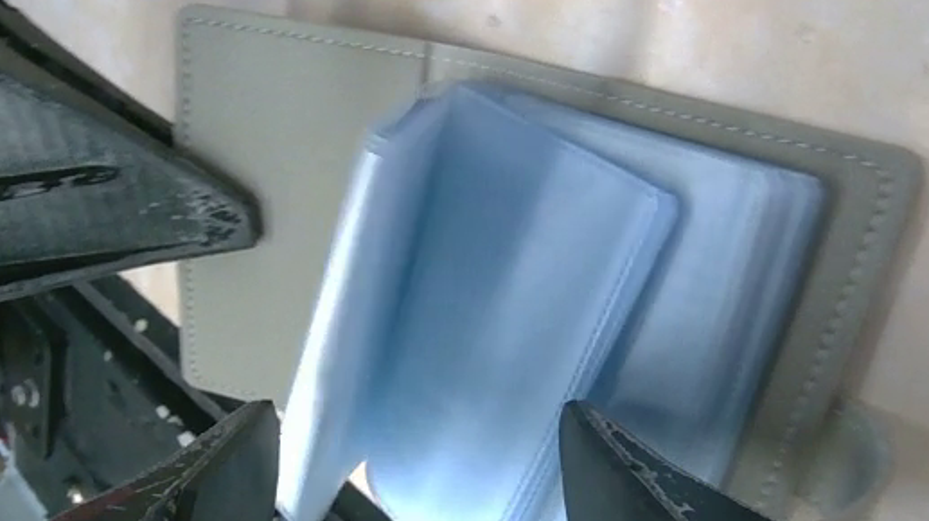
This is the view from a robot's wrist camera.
In this image, the grey folding card holder at (288, 83) sits on the gripper's left.
The approach-axis offset between the TCP and the grey folding card holder at (288, 83) is 7.9cm.
